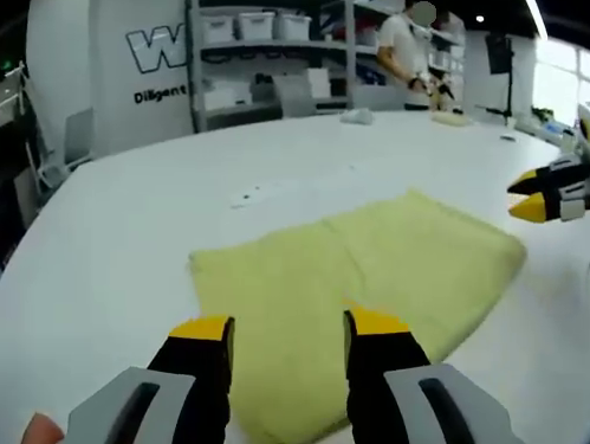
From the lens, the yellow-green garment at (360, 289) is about two hundred twenty-six millimetres away.
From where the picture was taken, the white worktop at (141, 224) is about three hundred thirty-four millimetres away.
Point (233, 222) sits three hundred thirty-nine millimetres from the camera.
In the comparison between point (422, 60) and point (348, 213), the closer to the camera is point (348, 213).
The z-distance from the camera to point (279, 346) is one hundred seventy-six millimetres.
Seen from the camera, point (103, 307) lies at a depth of one hundred ninety-eight millimetres.
